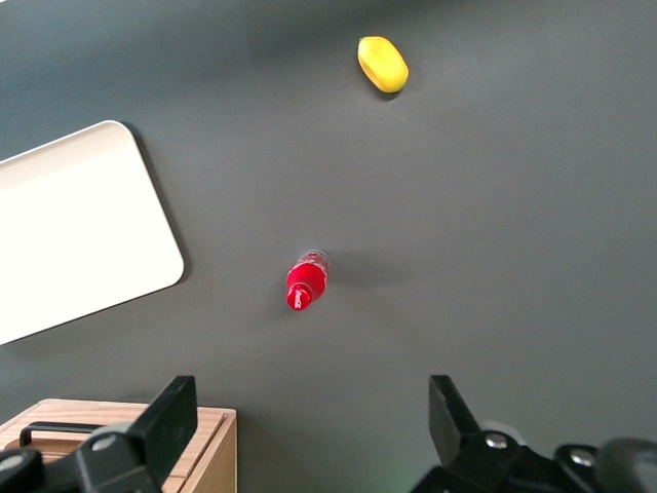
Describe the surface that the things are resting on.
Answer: They are resting on a plain, dark gray surface.
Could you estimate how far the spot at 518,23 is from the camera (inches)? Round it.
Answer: 22 in
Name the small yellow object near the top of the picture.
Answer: A yellow fruit, possibly a mango
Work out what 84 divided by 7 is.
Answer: 84 divided by 7 is 12.
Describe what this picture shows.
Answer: A robot gripper's black fingers reach in at the bottom of a view of a gray surface holding a small red bottle, a yellow fruit-like object, a white tray and a wooden box with a black handle.
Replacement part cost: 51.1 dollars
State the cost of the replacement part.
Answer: The replacement part costs 51.1 dollars.
